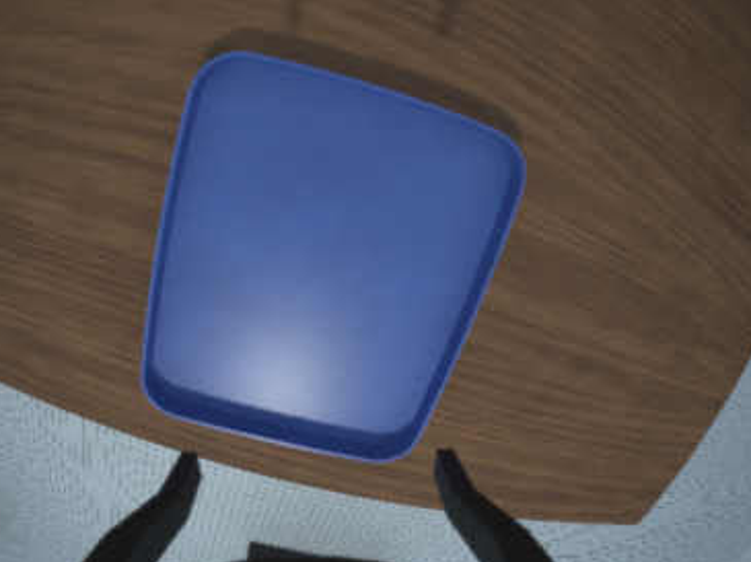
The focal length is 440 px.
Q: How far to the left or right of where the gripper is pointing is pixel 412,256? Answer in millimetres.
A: Right: 72 millimetres.
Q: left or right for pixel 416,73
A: Right.
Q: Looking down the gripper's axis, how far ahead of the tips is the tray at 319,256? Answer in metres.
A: About 0.208 metres.
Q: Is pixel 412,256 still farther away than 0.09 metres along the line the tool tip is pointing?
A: Yes.
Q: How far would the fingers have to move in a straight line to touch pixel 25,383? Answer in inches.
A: About 15.3 inches.
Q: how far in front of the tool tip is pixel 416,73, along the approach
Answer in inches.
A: About 8.1 inches.
